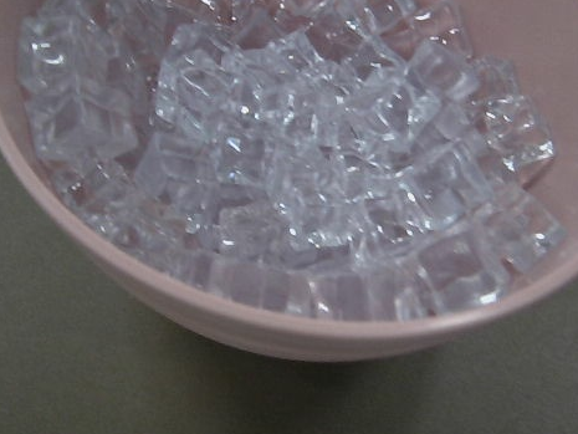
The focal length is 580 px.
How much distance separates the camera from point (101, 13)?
0.640ft

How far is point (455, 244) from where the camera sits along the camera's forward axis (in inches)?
7.12

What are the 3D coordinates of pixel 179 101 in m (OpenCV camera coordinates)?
(-0.039, -0.041, 0.203)

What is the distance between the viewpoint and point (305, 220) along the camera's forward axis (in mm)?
188

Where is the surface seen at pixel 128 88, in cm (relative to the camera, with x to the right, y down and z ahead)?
(-5.5, -4.4, 19.7)

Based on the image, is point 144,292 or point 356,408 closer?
point 144,292

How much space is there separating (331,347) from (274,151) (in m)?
0.083

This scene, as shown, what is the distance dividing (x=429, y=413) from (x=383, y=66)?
13.2 centimetres

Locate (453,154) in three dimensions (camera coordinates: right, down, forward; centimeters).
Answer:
(5.7, -2.2, 19.9)

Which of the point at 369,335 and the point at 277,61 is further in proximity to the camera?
the point at 277,61

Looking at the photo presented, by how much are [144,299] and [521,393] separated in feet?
0.507

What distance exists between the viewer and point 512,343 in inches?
9.26

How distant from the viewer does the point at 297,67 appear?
0.219 m

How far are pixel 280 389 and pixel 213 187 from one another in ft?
0.263

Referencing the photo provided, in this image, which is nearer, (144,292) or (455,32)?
(144,292)

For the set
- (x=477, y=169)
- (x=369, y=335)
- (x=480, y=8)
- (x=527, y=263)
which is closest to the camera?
(x=369, y=335)

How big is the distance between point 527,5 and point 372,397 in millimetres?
162

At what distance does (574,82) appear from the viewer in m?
0.209

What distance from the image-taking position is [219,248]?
0.180 m

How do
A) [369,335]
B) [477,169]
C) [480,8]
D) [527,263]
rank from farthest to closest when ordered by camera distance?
[480,8], [477,169], [527,263], [369,335]

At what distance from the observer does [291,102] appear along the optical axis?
21.0 centimetres

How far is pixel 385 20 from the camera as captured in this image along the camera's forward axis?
0.766ft

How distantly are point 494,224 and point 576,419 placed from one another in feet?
0.301
